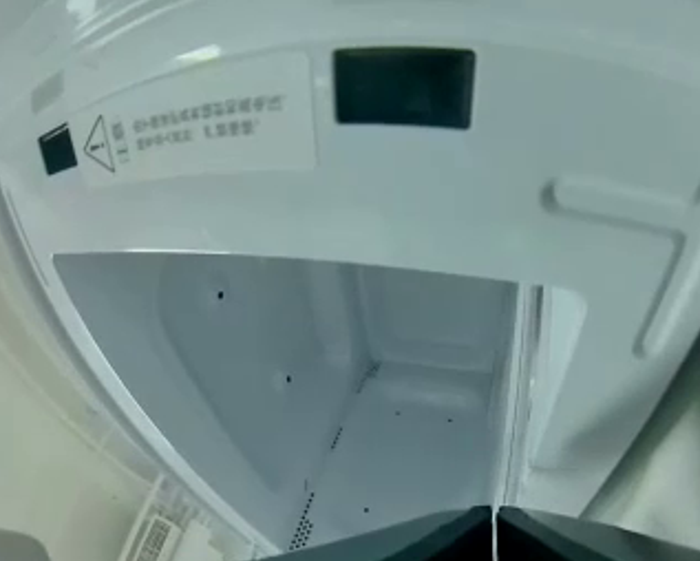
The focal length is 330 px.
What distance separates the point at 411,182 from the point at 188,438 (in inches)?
7.48

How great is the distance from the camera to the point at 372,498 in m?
0.281

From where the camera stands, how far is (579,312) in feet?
0.181

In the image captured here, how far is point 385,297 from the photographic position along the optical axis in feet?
1.226

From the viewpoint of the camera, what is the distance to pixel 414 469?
0.303 meters

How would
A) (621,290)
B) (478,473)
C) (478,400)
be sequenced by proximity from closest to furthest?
1. (621,290)
2. (478,473)
3. (478,400)

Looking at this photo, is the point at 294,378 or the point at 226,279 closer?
the point at 226,279

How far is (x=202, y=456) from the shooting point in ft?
0.620

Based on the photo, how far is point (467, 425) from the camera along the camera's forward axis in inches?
13.29

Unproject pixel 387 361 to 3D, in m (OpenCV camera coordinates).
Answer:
(0.044, 0.101, 0.421)

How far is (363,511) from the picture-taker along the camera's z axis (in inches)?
10.65

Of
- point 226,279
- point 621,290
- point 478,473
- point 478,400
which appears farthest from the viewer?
point 478,400

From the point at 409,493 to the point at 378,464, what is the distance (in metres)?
0.045

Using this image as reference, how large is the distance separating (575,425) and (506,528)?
0.131 ft

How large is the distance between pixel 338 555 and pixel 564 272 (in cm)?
8.3

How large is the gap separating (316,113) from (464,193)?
0.093 ft

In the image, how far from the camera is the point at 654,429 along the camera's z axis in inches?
2.92

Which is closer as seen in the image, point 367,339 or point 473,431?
point 473,431

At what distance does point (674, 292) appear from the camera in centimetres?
4.3

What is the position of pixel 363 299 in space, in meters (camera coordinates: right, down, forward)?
(0.014, 0.020, 0.383)

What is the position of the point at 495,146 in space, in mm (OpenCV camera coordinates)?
(21, -22, 49)

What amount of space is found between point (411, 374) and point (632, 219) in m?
0.386

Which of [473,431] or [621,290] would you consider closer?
[621,290]
